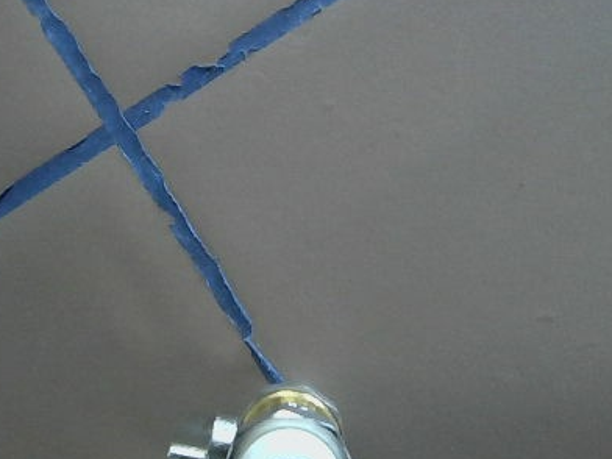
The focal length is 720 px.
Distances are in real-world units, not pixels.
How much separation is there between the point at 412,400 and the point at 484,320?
45mm

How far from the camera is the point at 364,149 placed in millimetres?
310

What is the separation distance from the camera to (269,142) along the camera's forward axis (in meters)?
0.309

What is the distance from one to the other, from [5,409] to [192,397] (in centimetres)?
8.0

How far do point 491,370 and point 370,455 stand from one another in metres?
0.061

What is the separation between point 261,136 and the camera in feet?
1.013

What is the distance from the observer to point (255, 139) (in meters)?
0.309

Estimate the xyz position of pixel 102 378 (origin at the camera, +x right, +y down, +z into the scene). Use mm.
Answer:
(-86, 63, 302)

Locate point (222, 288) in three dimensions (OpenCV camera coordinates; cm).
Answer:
(-3.6, 2.5, 30.6)

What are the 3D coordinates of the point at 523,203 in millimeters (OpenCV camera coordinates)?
(91, -11, 311)

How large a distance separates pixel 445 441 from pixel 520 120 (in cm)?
13.8

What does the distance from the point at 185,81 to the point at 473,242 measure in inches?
5.55

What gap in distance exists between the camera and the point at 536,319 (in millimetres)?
309

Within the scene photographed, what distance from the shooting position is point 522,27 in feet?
1.031

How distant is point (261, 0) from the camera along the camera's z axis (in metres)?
0.311

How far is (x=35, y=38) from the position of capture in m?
0.307

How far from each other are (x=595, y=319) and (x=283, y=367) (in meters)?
0.131

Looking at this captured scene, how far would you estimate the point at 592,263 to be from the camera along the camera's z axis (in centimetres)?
31.1
